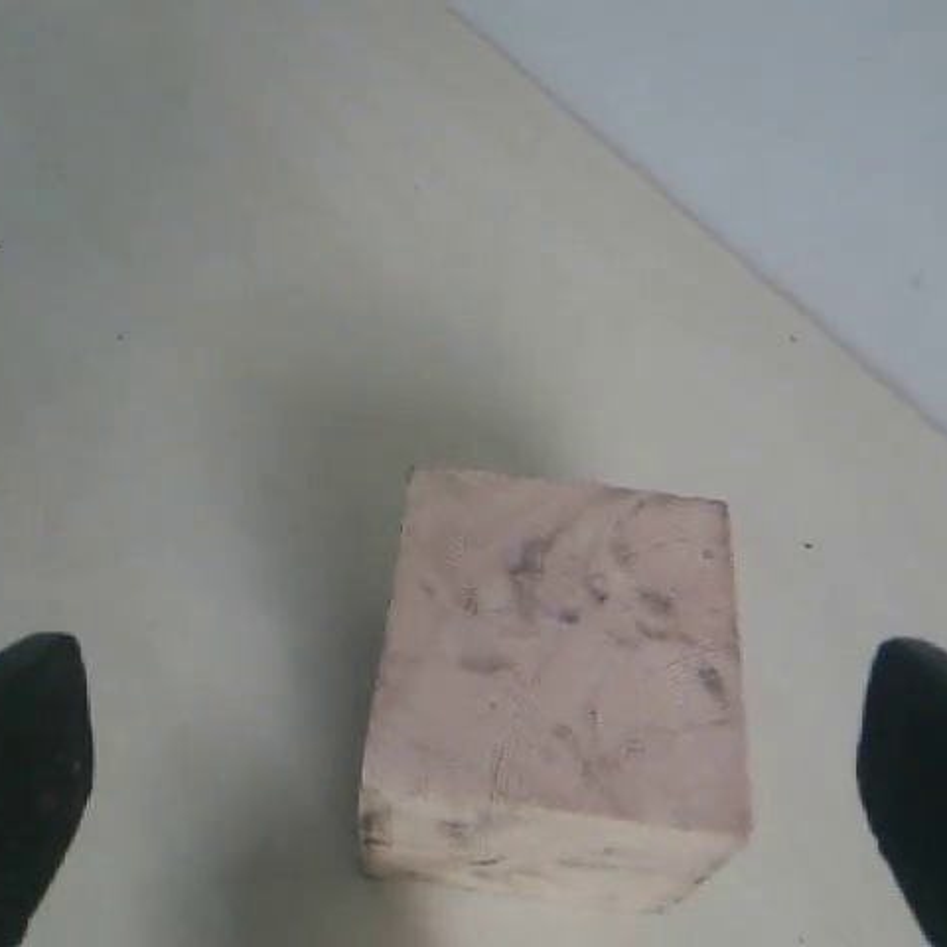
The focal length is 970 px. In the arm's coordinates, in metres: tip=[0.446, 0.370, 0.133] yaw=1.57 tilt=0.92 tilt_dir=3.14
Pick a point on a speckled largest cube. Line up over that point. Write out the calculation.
Speckled largest cube: at (557, 654)
Where the gripper would land: (459, 844)
Gap right in the image ≈ 0.020 m
Gap up in the image ≈ 0.034 m
Image right, in the arm's axes = (cos(yaw), sin(yaw)) = (cos(1.57), sin(1.57)) = (0.001, 1.000)
Image up, in the arm's axes = (-sin(yaw), cos(yaw)) = (-1.000, 0.001)
Move = gap right * image right + gap up * image up = 0.020 * (0.001, 1.000) + 0.034 * (-1.000, 0.001) = (-0.034, 0.020) m
Goal = tip + move = (0.446, 0.370) + (-0.034, 0.020) = (0.412, 0.390) m
Distance to move = sqrt((-0.034)^2 + 0.020^2) = 0.039 m
Already lined up (within 0.02 m)? 0.039 >= 0.02, so no
